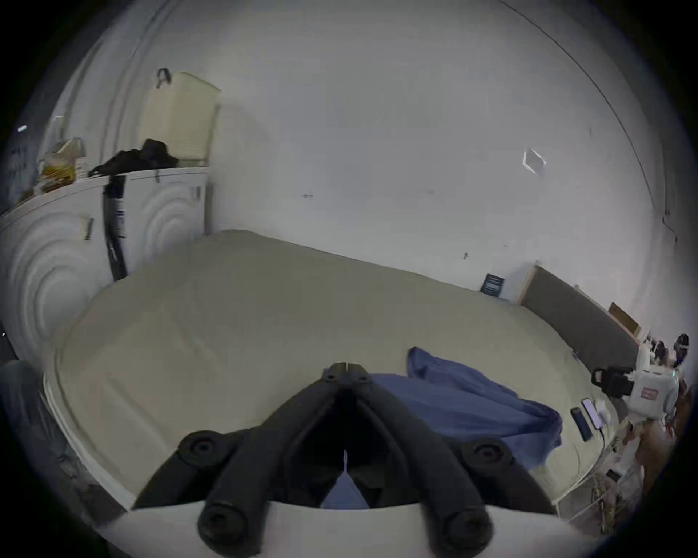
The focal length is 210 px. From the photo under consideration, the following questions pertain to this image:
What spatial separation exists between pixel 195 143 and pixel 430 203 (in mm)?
1336

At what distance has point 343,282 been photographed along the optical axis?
80.8 centimetres

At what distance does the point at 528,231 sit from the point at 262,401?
5.364 ft

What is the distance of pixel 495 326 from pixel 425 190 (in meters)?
0.769

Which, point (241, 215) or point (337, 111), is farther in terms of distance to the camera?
point (241, 215)

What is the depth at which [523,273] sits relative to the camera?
3.761ft

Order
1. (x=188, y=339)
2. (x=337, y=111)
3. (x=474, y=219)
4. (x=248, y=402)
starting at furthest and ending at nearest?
1. (x=474, y=219)
2. (x=337, y=111)
3. (x=188, y=339)
4. (x=248, y=402)

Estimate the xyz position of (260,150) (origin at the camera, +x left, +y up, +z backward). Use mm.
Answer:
(498, 720, -937)

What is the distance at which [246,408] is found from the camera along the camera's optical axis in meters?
0.271

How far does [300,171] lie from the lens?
98.6cm

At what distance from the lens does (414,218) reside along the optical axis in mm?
1064

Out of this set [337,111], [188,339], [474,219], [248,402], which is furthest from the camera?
[474,219]

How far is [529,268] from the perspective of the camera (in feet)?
3.700

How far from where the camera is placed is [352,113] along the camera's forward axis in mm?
844

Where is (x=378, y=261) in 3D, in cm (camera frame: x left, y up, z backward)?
(-17.0, 10.9, -117.3)

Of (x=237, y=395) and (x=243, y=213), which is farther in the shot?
(x=243, y=213)

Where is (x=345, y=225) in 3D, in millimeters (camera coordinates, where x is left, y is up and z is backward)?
(21, 298, -1100)

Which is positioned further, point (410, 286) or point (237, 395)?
point (410, 286)

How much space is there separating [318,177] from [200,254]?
691 mm

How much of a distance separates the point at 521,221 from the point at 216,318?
1633 mm

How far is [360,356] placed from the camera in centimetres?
45.2

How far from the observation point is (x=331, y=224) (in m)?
1.102

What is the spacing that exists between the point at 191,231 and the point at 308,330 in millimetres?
931
